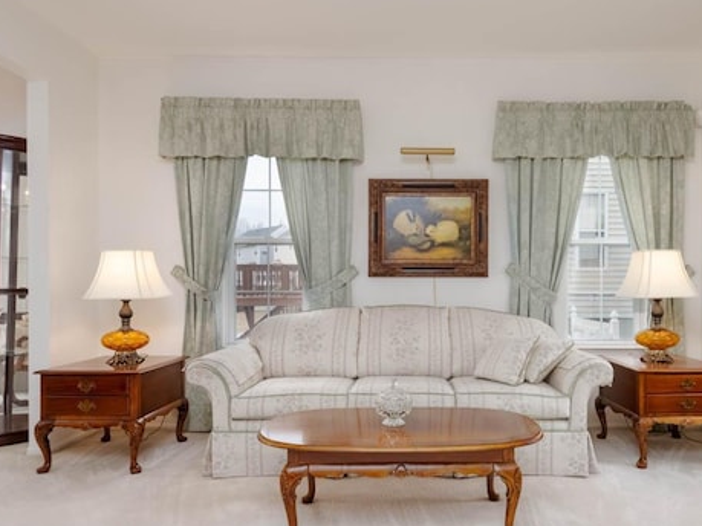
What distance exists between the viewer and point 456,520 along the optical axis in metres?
2.50

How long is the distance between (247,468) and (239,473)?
48 mm

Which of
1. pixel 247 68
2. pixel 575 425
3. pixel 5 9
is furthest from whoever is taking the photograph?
pixel 247 68

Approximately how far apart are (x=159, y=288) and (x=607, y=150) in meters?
3.36

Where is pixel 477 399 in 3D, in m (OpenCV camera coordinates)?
(0.75, 0.80, 3.14)

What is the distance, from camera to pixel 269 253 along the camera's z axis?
4412 mm

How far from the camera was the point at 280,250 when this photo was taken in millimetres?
4408

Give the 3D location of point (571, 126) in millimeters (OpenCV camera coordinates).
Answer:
(1667, -1035, 4051)

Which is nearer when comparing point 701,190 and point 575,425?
point 575,425

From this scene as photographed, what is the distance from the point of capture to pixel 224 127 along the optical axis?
4277mm

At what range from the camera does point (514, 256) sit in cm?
409

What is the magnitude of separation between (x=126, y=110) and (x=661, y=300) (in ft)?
14.0

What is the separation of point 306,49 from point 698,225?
3.28 meters

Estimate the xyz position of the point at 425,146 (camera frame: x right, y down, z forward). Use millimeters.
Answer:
(586, -901, 4241)

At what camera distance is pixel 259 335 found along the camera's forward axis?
12.9 feet

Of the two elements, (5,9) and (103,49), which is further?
(103,49)

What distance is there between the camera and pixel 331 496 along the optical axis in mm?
2837

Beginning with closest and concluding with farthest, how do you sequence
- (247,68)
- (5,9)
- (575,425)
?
(575,425)
(5,9)
(247,68)

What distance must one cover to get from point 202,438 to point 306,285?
1.32 metres

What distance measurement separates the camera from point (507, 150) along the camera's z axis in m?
4.09

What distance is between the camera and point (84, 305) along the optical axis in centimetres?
428

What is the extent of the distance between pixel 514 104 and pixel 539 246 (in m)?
1.09
